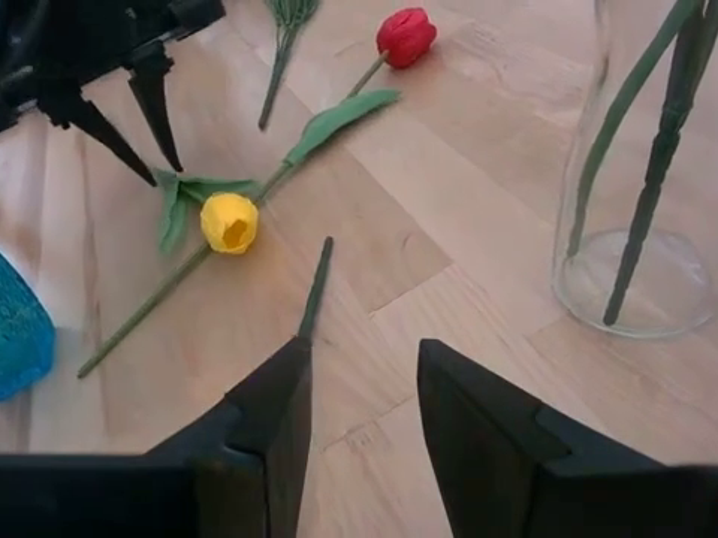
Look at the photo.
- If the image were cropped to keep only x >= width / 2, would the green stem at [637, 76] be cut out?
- no
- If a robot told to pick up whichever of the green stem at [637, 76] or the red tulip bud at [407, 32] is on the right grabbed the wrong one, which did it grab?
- the red tulip bud
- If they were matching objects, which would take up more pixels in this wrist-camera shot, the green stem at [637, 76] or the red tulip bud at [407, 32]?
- the green stem
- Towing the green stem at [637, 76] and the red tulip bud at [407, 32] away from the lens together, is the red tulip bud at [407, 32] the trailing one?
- no
